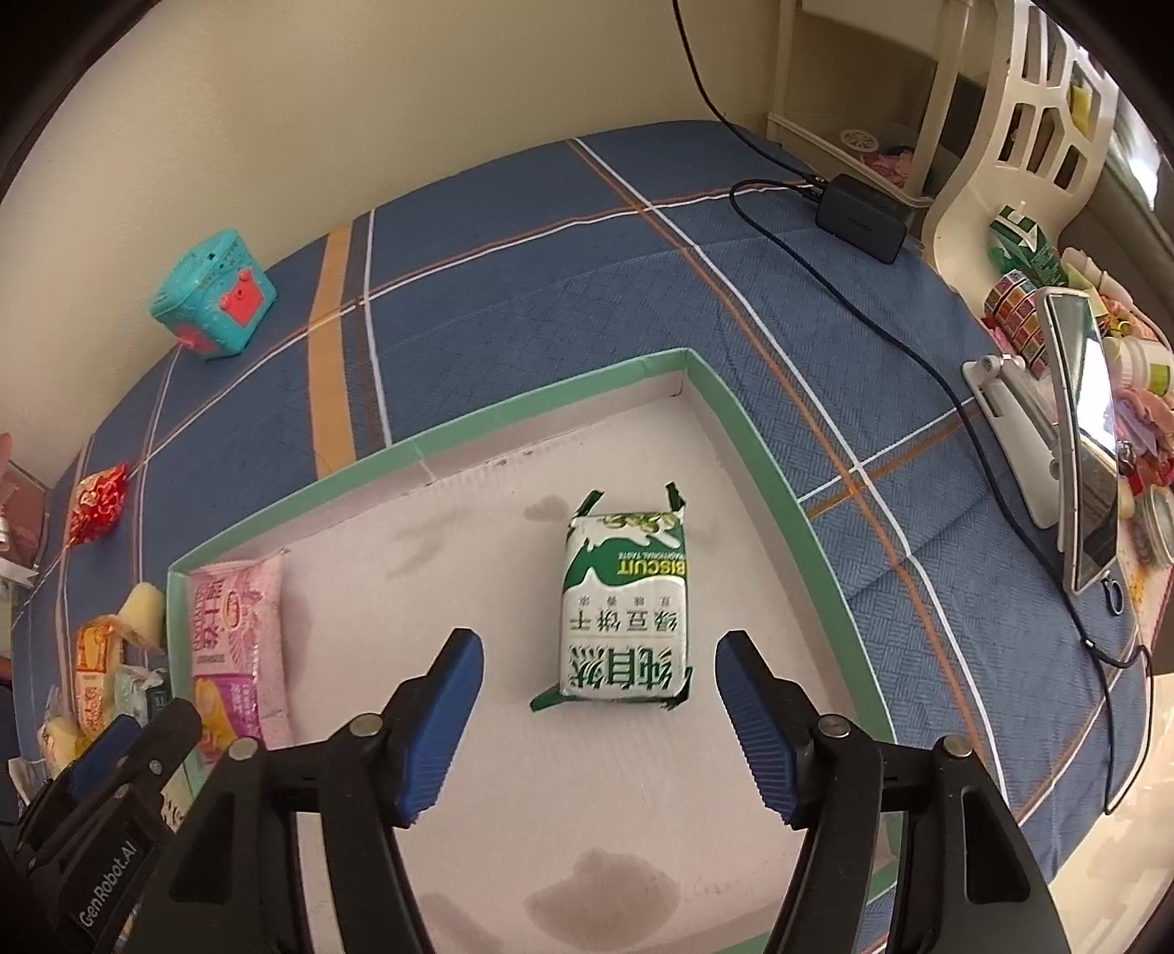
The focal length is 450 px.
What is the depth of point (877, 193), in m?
0.210
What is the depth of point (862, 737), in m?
0.066
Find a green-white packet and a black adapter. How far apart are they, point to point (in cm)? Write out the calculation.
Green-white packet: pixel (625, 607), depth ≈ 14.0 cm
Black adapter: pixel (858, 213), depth ≈ 21.6 cm
Gap in the image plane ≈ 28.9 cm
Depth gap = 21.6 − 14.0 = 7.6 cm
Distance = √(gap in the image plane² + depth gap²) = √(28.9² + 7.6²) = 29.9 cm
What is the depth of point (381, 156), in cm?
27.9
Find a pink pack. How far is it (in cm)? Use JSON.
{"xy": [234, 601], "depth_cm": 14.6}
